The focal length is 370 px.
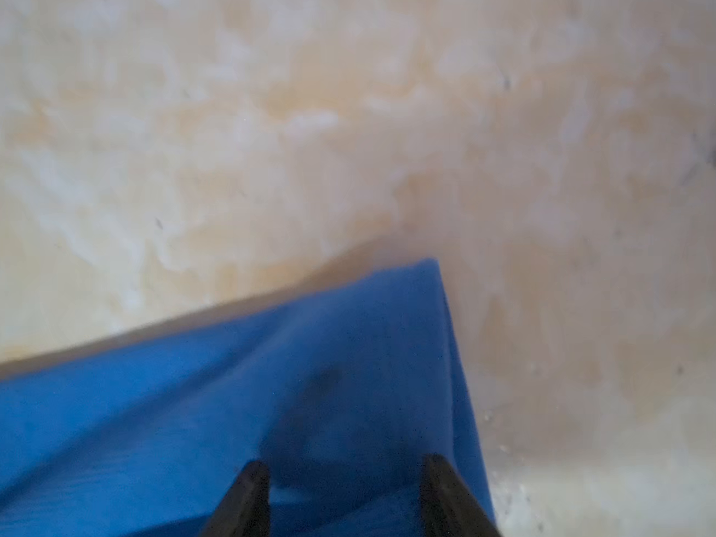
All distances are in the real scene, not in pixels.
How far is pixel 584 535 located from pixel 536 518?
15 millimetres

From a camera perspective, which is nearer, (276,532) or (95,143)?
(276,532)

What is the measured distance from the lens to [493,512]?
11.2 centimetres

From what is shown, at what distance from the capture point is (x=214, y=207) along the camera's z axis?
0.382 feet

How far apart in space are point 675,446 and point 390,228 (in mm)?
105

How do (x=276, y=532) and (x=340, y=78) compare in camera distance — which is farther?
(x=340, y=78)

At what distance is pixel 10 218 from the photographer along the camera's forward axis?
119mm

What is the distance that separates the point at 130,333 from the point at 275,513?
7.1 centimetres

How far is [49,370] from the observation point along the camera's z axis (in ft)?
0.381

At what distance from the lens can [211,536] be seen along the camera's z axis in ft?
0.215

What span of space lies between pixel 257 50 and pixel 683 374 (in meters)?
0.158

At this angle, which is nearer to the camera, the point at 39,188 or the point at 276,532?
the point at 276,532

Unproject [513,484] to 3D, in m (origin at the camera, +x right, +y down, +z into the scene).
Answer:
(0.048, 0.063, 0.115)

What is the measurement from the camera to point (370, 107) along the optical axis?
11.4cm

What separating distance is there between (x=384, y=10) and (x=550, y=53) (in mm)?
51

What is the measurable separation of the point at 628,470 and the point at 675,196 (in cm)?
7.8

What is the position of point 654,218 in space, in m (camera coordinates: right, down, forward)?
(0.087, -0.014, 0.112)

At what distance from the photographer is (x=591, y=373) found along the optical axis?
0.372 feet

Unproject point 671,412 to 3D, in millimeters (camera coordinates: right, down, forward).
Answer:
(93, 40, 113)

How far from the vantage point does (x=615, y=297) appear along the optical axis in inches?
4.45

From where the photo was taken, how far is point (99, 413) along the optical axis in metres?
0.108
